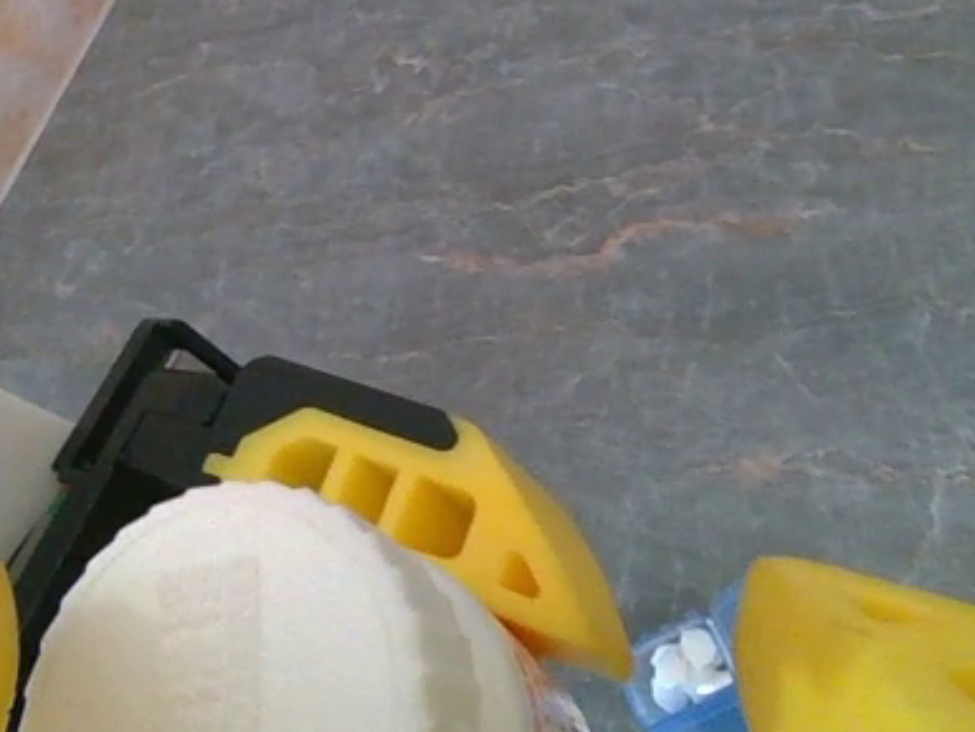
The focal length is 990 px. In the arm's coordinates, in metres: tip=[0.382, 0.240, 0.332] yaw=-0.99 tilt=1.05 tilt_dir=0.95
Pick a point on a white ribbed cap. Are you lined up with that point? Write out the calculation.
White ribbed cap: pixel (251, 682)
Where the gripper would land if it went straight down: (376, 604)
Offset right in the image ~ -0.005 m
Offset up in the image ~ -0.008 m
Image right, in the arm's axes = (cos(yaw), sin(yaw)) = (cos(-0.99), sin(-0.99)) = (0.549, -0.836)
Image up, in the arm's axes = (-sin(yaw), cos(yaw)) = (0.836, 0.549)
Move = offset right * image right + offset up * image up = -0.005 * (0.549, -0.836) + (-0.008) * (0.836, 0.549) = (-0.009, 0.000) m
New position = tip + move = (0.382, 0.240) + (-0.009, 0.000) = (0.373, 0.240) m
Length of the move = sqrt((-0.009)**2 + 0.000**2) = 0.009 m
Lined up (within 0.02 m)? 0.009 < 0.02, so yes
